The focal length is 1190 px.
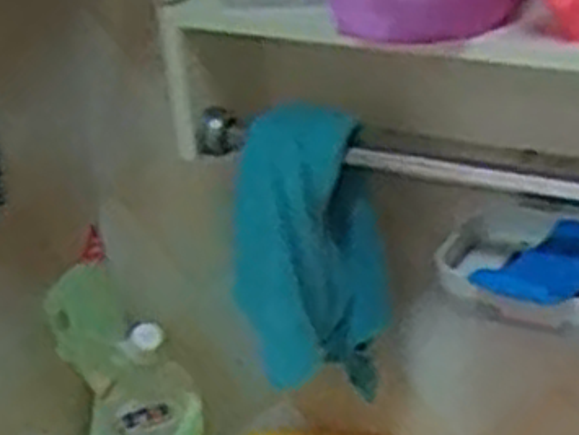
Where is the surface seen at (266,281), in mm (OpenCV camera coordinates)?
(-13, 38, 704)

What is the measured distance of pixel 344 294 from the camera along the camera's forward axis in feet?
2.397

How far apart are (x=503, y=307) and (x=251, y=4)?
22.4cm

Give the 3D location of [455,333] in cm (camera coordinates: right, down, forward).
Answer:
(11.1, 7.8, 79.4)

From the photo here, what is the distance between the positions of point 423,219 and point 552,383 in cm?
14.4

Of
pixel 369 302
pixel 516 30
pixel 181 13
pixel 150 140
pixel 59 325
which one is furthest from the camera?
pixel 150 140

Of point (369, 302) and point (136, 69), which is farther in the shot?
point (136, 69)

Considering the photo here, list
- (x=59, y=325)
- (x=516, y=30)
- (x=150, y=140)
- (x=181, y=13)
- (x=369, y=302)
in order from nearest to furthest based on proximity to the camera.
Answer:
(x=516, y=30) < (x=181, y=13) < (x=369, y=302) < (x=59, y=325) < (x=150, y=140)

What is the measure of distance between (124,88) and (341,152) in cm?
26.8

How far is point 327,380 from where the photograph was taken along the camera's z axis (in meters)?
0.893

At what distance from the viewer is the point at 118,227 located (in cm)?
94.4

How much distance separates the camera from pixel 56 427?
0.929 m

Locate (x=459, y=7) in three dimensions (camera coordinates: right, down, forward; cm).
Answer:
(8.6, -10.6, 60.4)

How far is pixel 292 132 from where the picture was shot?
0.684 meters

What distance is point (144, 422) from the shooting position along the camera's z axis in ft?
2.848

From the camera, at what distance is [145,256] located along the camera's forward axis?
3.297 feet

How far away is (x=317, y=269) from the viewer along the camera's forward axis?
70.6cm

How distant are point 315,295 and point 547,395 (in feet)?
0.624

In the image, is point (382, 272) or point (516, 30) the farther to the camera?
point (382, 272)

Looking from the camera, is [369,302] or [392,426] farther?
[392,426]

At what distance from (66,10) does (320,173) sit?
259 millimetres

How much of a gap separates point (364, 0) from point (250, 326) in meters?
0.232

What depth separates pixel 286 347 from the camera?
743 mm
